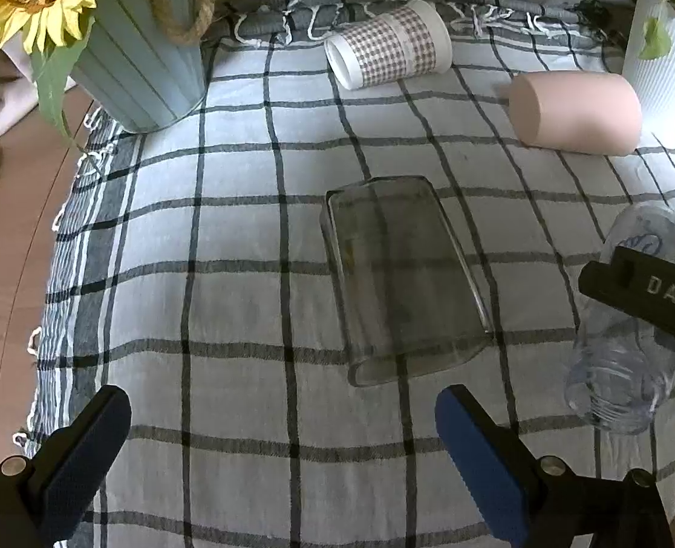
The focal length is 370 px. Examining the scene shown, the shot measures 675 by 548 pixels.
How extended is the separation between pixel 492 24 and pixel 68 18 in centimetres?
41.5

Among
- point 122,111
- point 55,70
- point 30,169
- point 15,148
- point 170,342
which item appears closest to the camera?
point 55,70

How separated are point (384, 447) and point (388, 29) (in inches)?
11.59

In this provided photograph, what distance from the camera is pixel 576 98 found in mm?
216

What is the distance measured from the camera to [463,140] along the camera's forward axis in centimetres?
26.5

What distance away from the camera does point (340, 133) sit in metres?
0.271

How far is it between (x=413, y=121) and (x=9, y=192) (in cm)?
41.9

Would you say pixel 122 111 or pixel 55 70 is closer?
pixel 55 70

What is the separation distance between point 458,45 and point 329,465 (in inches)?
15.64

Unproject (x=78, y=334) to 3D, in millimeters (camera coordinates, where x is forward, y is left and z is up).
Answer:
(204, 172, -41)

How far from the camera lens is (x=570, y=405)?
7.02 inches

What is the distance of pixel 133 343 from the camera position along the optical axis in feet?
0.658

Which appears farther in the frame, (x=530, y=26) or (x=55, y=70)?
(x=530, y=26)

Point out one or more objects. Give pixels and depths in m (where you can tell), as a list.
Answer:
- checked paper cup (386, 43): 0.254 m
- cloth (225, 294): 0.215 m
- sunflower pot (142, 58): 0.216 m
- smoky glass cup (401, 283)

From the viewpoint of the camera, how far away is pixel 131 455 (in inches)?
6.75

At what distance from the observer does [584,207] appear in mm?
237

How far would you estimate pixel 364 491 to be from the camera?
0.166 meters

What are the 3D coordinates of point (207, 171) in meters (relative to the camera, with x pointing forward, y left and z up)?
(0.260, 0.096, 0.078)
